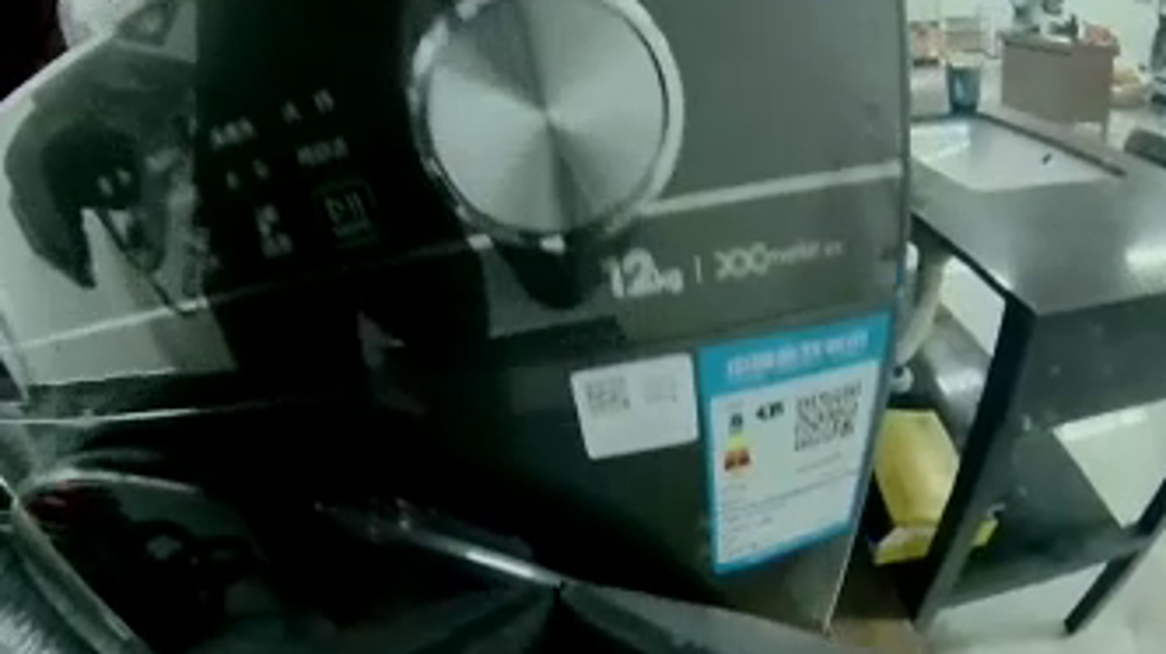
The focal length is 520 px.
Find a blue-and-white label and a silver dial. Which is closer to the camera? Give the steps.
Blue-and-white label: pixel (796, 445), depth ≈ 18.3 cm
Silver dial: pixel (544, 110), depth ≈ 11.6 cm
Comparison: 11.6 < 18.3
Closer: silver dial
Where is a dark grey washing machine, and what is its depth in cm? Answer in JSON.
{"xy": [597, 250], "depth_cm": 14.7}
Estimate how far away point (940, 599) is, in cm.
61.7
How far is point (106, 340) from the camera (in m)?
0.173
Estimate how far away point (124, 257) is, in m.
0.155
